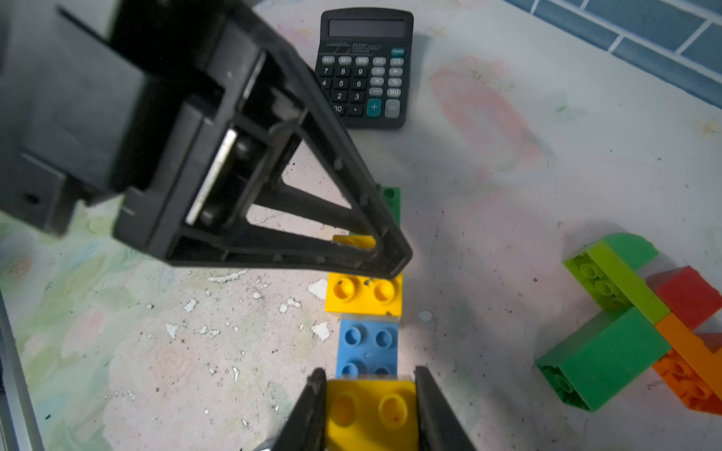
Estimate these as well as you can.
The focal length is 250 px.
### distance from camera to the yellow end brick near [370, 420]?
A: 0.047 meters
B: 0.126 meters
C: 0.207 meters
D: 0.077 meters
D

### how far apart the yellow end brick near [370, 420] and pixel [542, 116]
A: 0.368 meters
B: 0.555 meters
A

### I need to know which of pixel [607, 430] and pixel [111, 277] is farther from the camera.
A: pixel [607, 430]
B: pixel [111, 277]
B

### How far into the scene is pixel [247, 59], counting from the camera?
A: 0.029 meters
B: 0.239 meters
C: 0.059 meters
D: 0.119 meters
C

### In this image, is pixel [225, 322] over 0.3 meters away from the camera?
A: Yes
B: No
B

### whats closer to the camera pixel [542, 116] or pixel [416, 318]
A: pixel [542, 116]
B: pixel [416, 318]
B

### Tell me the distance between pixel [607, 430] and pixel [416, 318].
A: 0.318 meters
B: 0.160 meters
B

